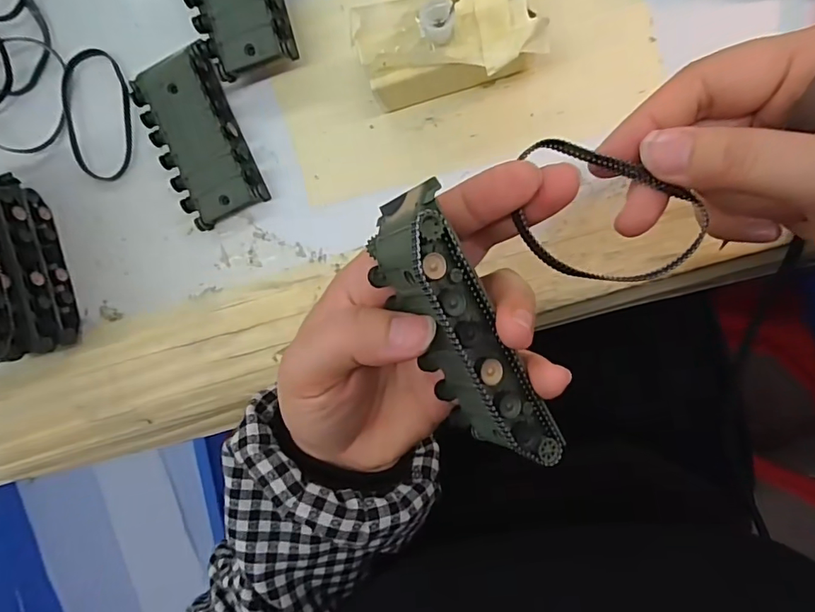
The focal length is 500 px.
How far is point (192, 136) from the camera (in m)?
0.268
